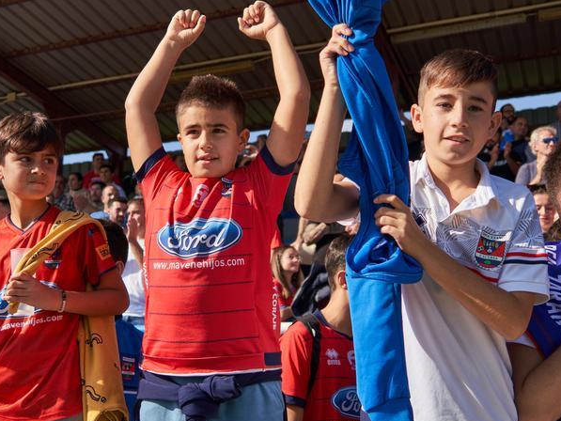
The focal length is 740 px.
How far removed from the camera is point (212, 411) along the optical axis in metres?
2.33

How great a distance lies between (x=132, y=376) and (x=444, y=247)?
2.43 meters

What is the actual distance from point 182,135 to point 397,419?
1.32 m

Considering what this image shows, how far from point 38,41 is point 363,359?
11968 mm

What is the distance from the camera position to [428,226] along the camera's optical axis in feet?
7.04

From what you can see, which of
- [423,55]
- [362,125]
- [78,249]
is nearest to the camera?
[362,125]

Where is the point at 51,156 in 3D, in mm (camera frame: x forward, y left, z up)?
(2993, 935, 220)

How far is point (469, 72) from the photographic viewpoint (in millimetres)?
2146

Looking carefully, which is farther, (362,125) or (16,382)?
(16,382)

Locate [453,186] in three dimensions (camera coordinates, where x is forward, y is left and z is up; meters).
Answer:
(2.21, -0.51, 0.07)

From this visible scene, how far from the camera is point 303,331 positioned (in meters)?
3.01

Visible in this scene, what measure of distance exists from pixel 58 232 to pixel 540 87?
12.4m

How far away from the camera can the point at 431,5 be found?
1107 centimetres

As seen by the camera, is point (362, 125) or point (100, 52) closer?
point (362, 125)

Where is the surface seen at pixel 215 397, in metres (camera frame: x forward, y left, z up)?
(2.32, 0.20, -0.59)

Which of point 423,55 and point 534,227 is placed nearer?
point 534,227

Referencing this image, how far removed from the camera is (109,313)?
2765 mm

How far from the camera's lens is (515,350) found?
217 cm

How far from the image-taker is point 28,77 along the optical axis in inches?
543

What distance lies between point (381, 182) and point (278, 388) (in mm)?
869

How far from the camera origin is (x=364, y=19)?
2067 millimetres

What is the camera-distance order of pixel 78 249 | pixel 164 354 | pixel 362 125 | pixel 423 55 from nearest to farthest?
1. pixel 362 125
2. pixel 164 354
3. pixel 78 249
4. pixel 423 55

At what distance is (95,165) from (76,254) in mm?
11249
